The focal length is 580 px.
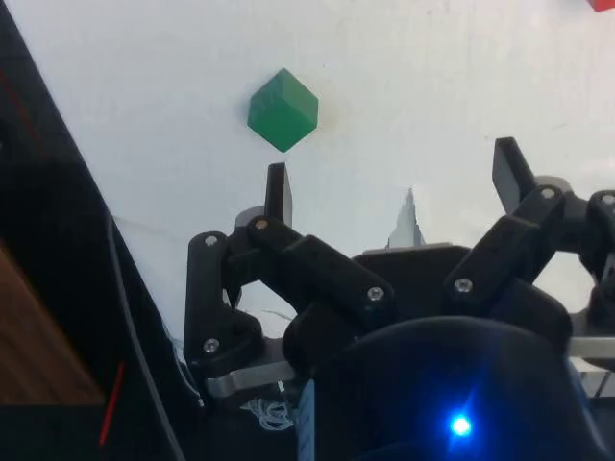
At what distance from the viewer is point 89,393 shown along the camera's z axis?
1169 mm

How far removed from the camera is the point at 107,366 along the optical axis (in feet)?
4.12

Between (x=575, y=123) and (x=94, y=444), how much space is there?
1.06 meters

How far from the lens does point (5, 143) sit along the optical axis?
64.77 inches

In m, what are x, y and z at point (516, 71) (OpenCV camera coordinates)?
(0.203, -0.166, 0.578)

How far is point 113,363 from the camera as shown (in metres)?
1.26

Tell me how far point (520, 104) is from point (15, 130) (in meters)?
1.44

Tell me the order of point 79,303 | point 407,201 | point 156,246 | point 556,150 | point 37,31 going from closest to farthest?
point 37,31 < point 556,150 < point 407,201 < point 156,246 < point 79,303

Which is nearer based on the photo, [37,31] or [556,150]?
[37,31]

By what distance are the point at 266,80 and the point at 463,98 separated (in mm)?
202

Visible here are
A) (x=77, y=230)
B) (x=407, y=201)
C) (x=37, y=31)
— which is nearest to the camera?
(x=37, y=31)

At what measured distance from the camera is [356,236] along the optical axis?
2.477ft

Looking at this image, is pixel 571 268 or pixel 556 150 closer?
pixel 556 150

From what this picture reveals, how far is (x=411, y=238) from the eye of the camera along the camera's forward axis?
2.466 feet

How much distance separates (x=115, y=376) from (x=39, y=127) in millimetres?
766

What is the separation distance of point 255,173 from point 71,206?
1156 mm

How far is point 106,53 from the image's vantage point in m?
0.57

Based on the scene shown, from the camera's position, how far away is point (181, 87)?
0.60 m

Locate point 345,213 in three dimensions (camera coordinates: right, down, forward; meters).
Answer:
(0.045, -0.034, 0.725)

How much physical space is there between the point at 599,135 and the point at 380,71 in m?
0.25

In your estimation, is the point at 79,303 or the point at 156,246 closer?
the point at 156,246

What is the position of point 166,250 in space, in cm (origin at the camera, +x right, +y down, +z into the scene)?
(-19.0, 1.2, 77.8)

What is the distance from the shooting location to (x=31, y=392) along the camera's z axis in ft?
3.84
